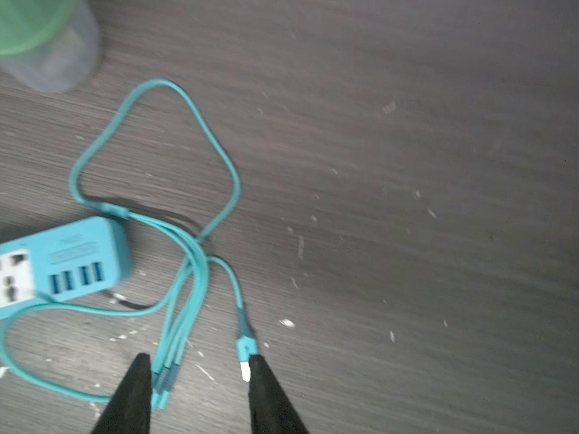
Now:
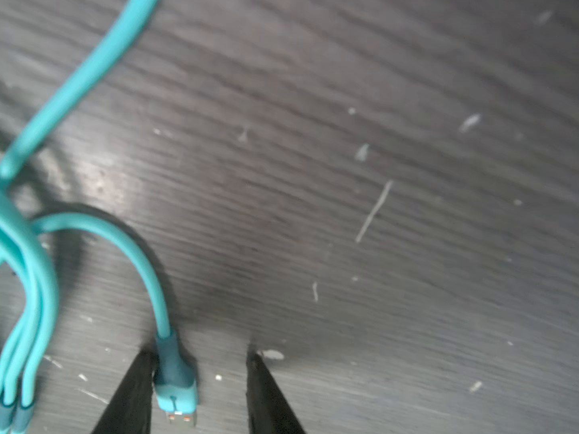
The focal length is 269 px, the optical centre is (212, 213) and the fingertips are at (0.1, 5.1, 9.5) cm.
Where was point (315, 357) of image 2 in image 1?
[306, 322]
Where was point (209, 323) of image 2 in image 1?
[257, 305]
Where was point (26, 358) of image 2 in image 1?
[183, 329]
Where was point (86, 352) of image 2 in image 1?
[205, 332]
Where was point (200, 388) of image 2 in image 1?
[258, 347]
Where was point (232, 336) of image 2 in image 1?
[268, 312]
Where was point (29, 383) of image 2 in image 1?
[181, 348]
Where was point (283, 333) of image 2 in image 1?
[288, 307]
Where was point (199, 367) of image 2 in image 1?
[256, 335]
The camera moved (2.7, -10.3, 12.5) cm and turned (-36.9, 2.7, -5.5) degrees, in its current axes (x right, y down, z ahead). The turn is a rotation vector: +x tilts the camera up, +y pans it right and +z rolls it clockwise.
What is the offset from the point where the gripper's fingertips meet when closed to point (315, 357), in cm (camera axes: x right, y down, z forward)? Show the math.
Same point in image 1: (306, 322)
Lens distortion: small
Corrected for the turn = (306, 322) rotated by (36.9, -2.7, 5.5) degrees = (285, 149)
Shift in y = 149 - 357 = -208 px
Pixels from centre = 149 - 213 = -64 px
Depth = (focal length · move down - pixels from centre · move ahead) / shift = (269 · (-10.3) - (-64) · 12.5) / (-208) = (-2770.7 - (-800)) / (-208) = -1970.7 / (-208) = 9.5 cm
Right of the camera ≈ 3.6 cm
Down from the camera ≈ 4.7 cm
From the fingertips = (right, down, depth) - fingertips = (3.6, 4.7, 9.5) - (0.1, 5.1, 9.5) = (3.5, -0.4, 0.0) cm
Is that point where the fingertips would close? maybe
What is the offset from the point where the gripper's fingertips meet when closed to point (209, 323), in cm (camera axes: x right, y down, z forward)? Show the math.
Same point in image 1: (257, 305)
Lens distortion: small
Corrected for the turn = (257, 305) rotated by (36.9, -2.7, 5.5) degrees = (243, 129)
Shift in y = 129 - 323 = -194 px
Pixels from centre = 129 - 213 = -84 px
Depth = (focal length · move down - pixels from centre · move ahead) / shift = (269 · (-10.3) - (-84) · 12.5) / (-194) = (-2770.7 - (-1050)) / (-194) = -1720.7 / (-194) = 8.9 cm
Right of the camera ≈ -0.1 cm
Down from the camera ≈ 3.4 cm
From the fingertips = (right, down, depth) - fingertips = (-0.1, 3.4, 8.9) - (0.1, 5.1, 9.5) = (-0.2, -1.7, -0.6) cm
Is that point where the fingertips would close? no
